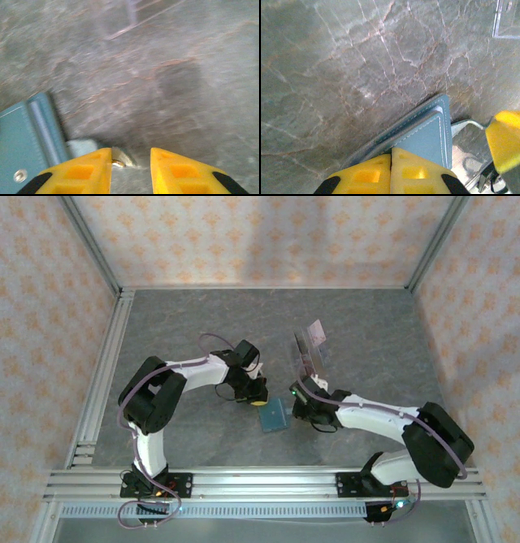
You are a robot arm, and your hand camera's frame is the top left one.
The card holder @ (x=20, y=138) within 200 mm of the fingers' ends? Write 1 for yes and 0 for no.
1

